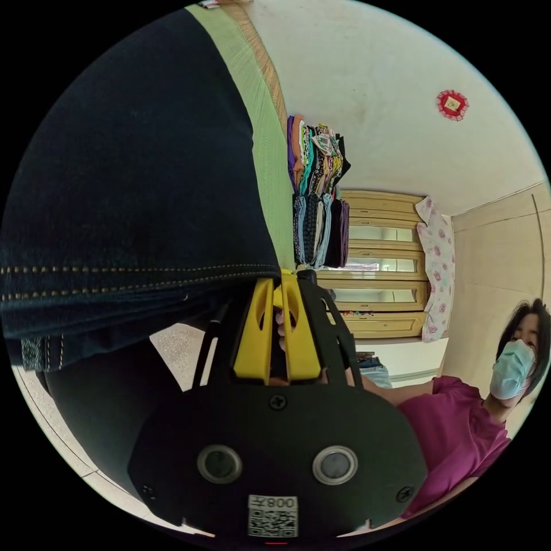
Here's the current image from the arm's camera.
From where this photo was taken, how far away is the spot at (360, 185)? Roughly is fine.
203 centimetres
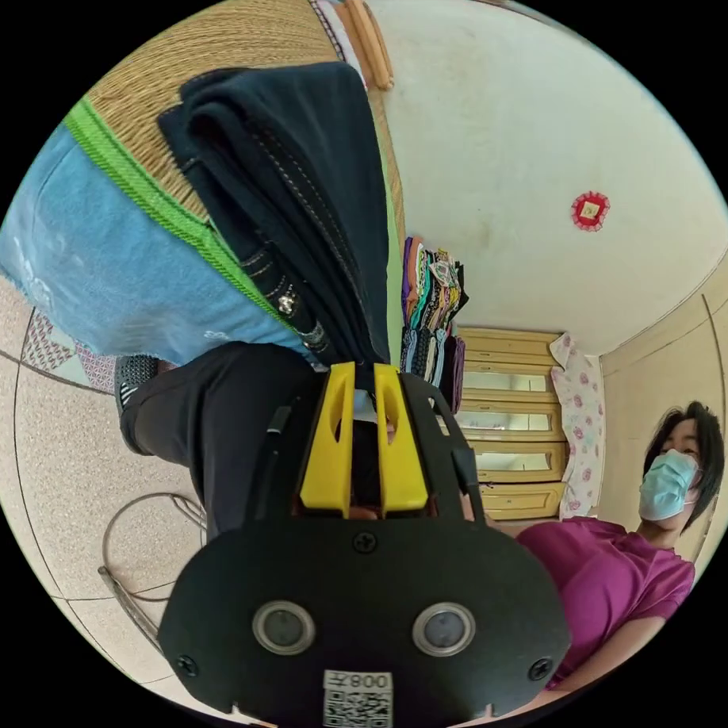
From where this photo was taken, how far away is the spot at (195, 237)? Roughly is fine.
12 centimetres
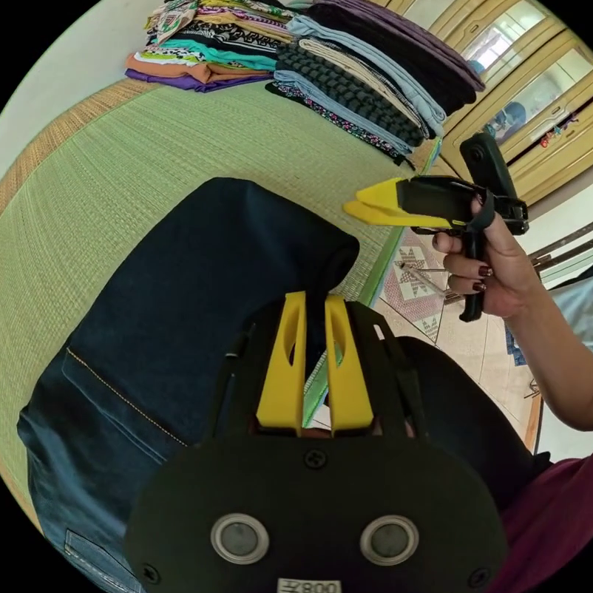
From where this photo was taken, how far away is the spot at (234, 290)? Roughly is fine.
26 centimetres
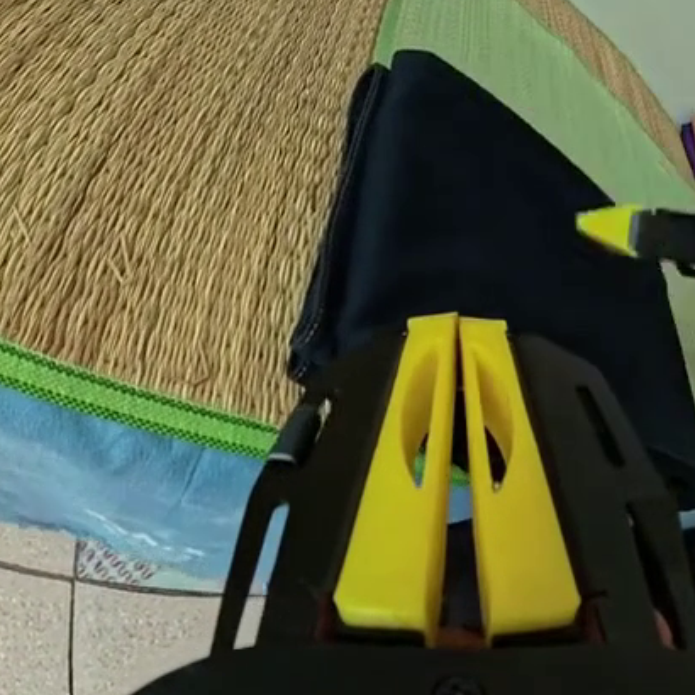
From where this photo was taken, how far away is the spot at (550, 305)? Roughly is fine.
38 centimetres
